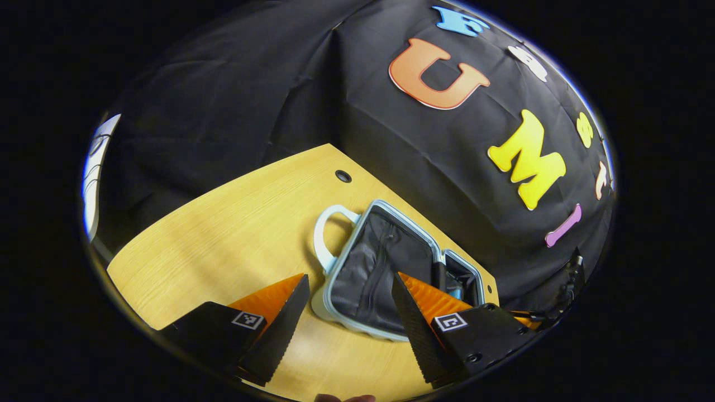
The camera is separated from pixel column 371, row 87 by 429 millimeters.
From where the picture was taken, pixel column 287, row 153 is about 609 millimeters away.
Between pixel column 243, row 115 and pixel column 476, row 218, the nearer to the camera turns out to be pixel column 243, row 115.
The distance from the camera to pixel column 463, row 167 is 480 millimeters.
Relative to the camera, pixel column 420, row 316 sits at a depth of 76 millimeters.
The camera is separated from pixel column 460, row 132 by 432 millimeters.
As the crow flies, pixel column 476, row 218 to pixel column 371, row 87 is 623 millimeters.
